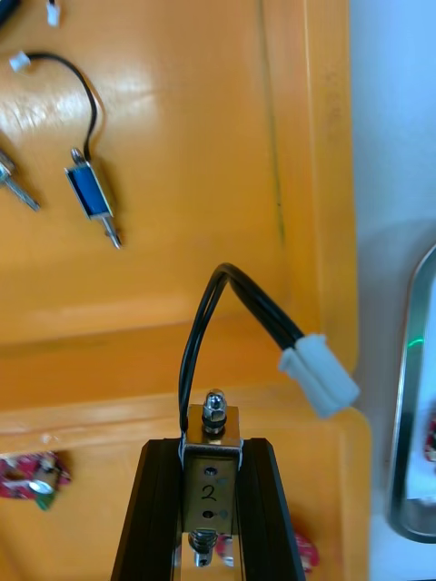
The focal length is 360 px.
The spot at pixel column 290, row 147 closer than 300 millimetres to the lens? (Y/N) Y
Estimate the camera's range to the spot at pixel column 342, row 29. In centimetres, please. The camera is 11.6 centimetres from the spot at pixel column 342, row 29.
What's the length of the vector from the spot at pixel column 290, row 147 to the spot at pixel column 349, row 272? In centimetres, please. Roughly 6.5 centimetres.
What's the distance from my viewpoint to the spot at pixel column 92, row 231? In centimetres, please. It's roughly 21.5 centimetres from the lens.
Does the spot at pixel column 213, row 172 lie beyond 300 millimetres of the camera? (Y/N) N
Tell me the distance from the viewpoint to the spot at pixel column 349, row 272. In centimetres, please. It's about 14.9 centimetres away.
